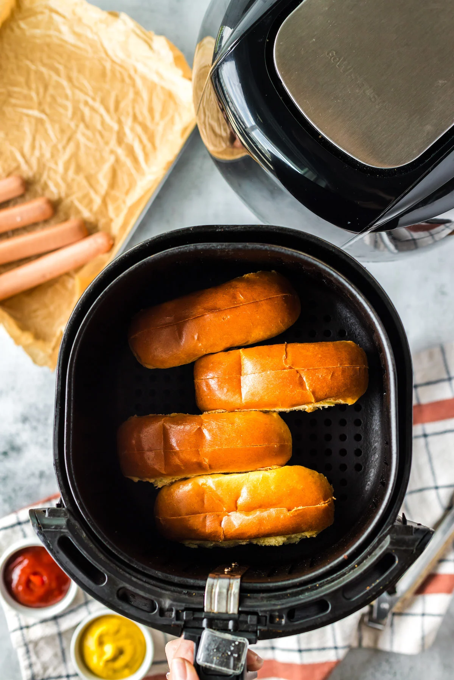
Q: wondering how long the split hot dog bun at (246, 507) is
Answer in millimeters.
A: I'd put the split hot dog bun at (246, 507) at 132 mm.
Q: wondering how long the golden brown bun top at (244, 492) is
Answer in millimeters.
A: I'd put the golden brown bun top at (244, 492) at 130 mm.
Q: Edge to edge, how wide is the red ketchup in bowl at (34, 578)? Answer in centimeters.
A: I'd estimate 5.7 cm.
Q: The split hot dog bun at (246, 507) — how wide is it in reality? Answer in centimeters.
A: roughly 5.1 cm
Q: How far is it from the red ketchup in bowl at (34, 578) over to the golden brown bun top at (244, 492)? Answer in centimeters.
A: That's roughly 22.0 cm.
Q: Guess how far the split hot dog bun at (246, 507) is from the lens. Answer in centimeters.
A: I'd say 52.7 cm.
